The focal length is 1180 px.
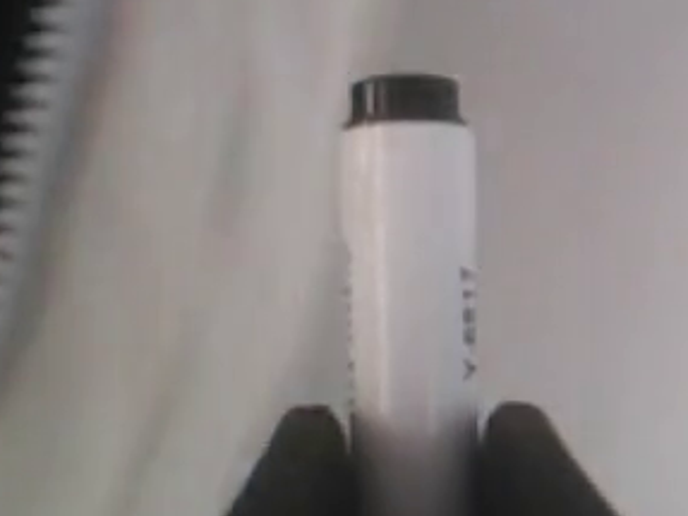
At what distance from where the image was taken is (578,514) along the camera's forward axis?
0.306 ft

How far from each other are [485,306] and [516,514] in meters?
0.172

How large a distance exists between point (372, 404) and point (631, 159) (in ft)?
0.530

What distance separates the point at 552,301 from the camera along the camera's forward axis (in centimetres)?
26.1

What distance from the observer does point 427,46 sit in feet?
0.904

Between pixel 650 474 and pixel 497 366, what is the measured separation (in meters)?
0.040

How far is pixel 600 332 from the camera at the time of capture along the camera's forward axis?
25.6 cm

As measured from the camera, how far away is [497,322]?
0.264m

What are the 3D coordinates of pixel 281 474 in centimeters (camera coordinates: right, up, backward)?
(-0.5, -1.9, -10.3)

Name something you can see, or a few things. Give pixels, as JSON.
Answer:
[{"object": "marker", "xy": [413, 267]}]

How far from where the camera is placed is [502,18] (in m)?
0.271

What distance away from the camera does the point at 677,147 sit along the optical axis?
0.837ft

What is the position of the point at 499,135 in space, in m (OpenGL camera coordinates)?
(0.036, 0.028, -0.269)

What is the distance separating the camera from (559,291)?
10.25 inches
